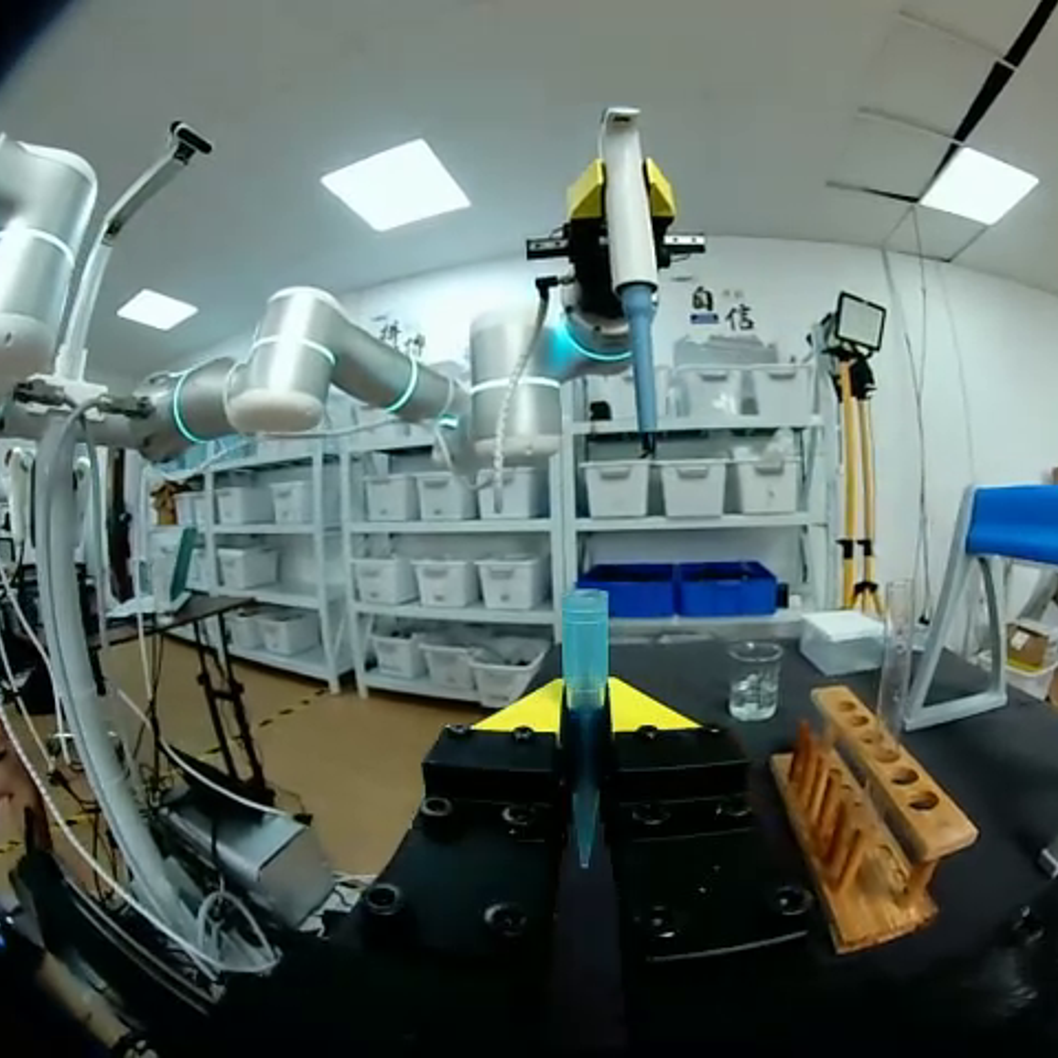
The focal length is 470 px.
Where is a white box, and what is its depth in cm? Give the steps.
Pixel: (695, 483)
Opposite edges: (662, 488), (724, 488)
Size in the image = 724 - 662 = 62 px
True size ≈ 25.4 cm
Distance = focal length · true size / size in the image = 470 · 25.4 / 62 = 192.5 cm
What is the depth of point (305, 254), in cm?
222.2
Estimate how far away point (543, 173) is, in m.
1.84
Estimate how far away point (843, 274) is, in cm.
227.3
